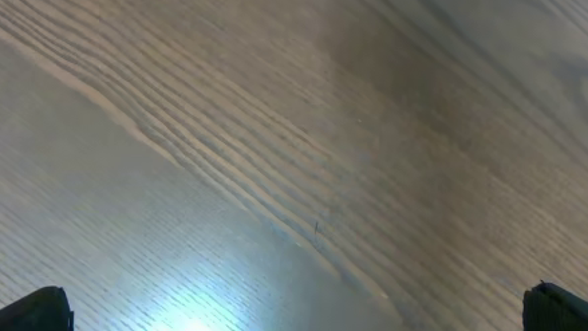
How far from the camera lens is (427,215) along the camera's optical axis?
0.351 meters

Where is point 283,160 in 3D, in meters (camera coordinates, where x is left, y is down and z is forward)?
(0.008, -0.005, 0.354)

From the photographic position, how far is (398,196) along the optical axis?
1.155ft

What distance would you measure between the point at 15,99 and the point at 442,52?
1.154 ft

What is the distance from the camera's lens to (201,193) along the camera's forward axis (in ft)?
1.157

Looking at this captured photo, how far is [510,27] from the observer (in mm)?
360

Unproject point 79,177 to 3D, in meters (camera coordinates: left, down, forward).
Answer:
(0.170, 0.009, 0.354)

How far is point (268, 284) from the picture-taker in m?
0.349

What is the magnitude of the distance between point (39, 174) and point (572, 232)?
0.436m

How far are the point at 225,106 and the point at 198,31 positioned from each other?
0.219 feet

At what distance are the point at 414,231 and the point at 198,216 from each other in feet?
0.570

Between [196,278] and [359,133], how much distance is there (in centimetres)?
17.4

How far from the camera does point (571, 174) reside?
1.156ft

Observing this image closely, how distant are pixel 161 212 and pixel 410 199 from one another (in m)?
0.200

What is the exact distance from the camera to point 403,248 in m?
0.350

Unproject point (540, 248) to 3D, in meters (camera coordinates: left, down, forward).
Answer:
(-0.204, 0.069, 0.349)

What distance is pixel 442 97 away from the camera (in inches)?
14.04

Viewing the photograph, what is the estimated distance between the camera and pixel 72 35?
1.182 feet
